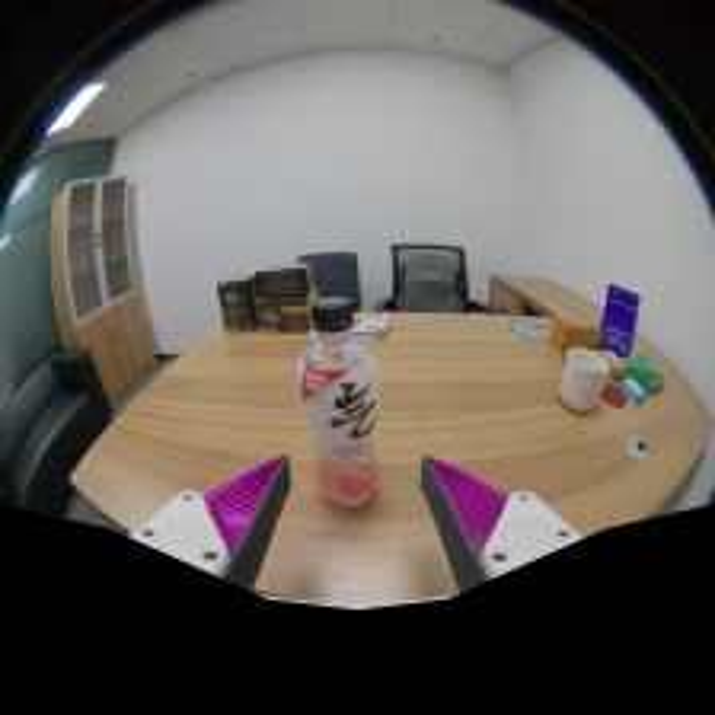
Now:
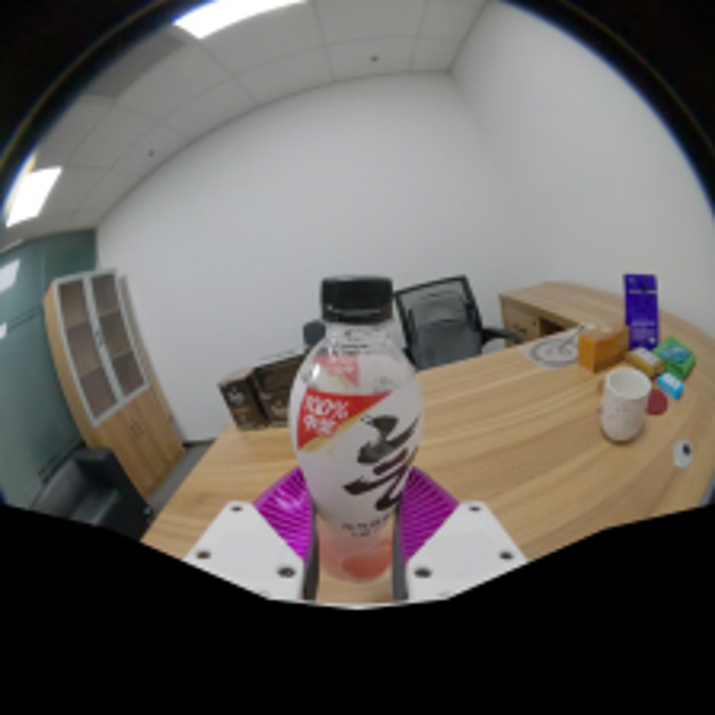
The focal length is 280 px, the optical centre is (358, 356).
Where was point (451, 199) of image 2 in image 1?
[470, 177]
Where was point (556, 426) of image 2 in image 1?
[518, 380]
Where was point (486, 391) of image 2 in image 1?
[460, 339]
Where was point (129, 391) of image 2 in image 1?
[115, 295]
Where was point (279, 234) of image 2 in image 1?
[296, 167]
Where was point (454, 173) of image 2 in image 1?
[480, 156]
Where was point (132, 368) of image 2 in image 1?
[123, 274]
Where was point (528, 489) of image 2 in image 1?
[484, 418]
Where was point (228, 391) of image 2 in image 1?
[225, 291]
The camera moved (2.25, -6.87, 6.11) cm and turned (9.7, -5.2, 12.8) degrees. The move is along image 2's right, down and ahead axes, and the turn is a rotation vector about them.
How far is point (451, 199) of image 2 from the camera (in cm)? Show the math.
Same point in image 1: (470, 177)
Lens distortion: too large to triangulate
Depth by eye ≈ 152.4 cm
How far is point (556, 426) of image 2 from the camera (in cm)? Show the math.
Same point in image 1: (518, 380)
Lens distortion: too large to triangulate
Depth by eye ≈ 36.5 cm
